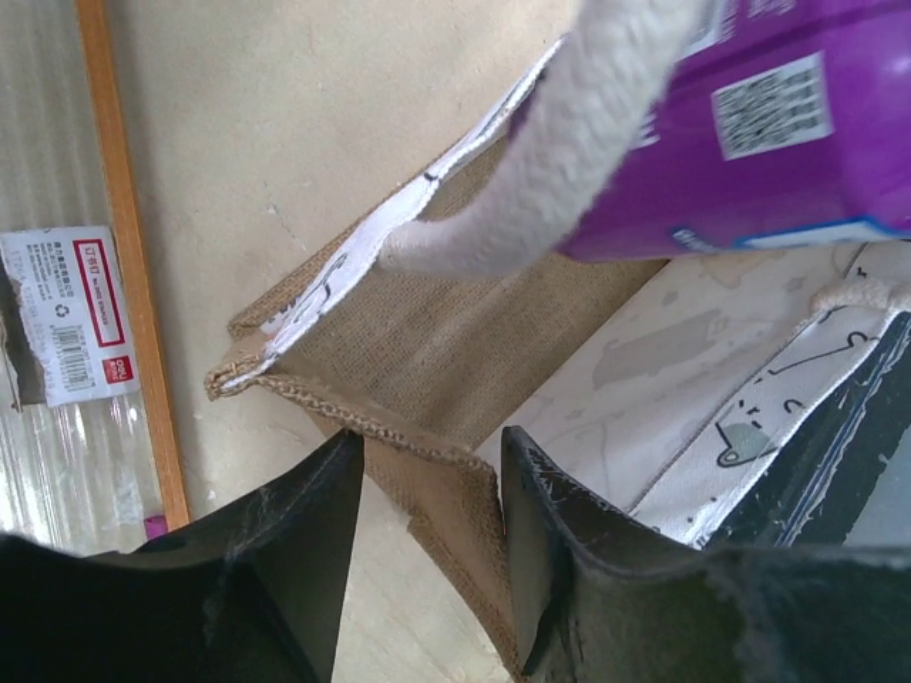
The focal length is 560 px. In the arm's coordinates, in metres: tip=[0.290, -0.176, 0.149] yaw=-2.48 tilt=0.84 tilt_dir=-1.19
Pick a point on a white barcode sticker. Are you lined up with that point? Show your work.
White barcode sticker: pixel (61, 269)
Spot straight below the gripper: (432, 439)
Offset right in the image ≈ -0.120 m
Offset up in the image ≈ 0.053 m
Image right, in the arm's axes = (cos(yaw), sin(yaw)) = (cos(-2.48), sin(-2.48)) = (-0.789, -0.614)
Image up, in the arm's axes = (-sin(yaw), cos(yaw)) = (0.614, -0.789)
Move = offset right × image right + offset up × image up = -0.120 × (-0.789, -0.614) + 0.053 × (0.614, -0.789) = (0.127, 0.032) m
Goal = tip + move = (0.290, -0.176) + (0.127, 0.032) = (0.417, -0.144) m
Length of the move = √(0.127² + 0.032²) = 0.131 m
Lined up (within 0.02 m)? 0.131 ≥ 0.02, so no
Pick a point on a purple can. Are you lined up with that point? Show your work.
Purple can: pixel (773, 145)
Spot straight below the gripper: (432, 439)
Offset right in the image ≈ 0.047 m
Offset up in the image ≈ 0.064 m
Image right, in the arm's axes = (cos(yaw), sin(yaw)) = (cos(-2.48), sin(-2.48)) = (-0.789, -0.614)
Image up, in the arm's axes = (-sin(yaw), cos(yaw)) = (0.614, -0.789)
Move = offset right × image right + offset up × image up = 0.047 × (-0.789, -0.614) + 0.064 × (0.614, -0.789) = (0.002, -0.079) m
Goal = tip + move = (0.290, -0.176) + (0.002, -0.079) = (0.292, -0.255) m
Length of the move = √(0.002² + (-0.079)²) = 0.079 m
Lined up (within 0.02 m)? 0.079 ≥ 0.02, so no
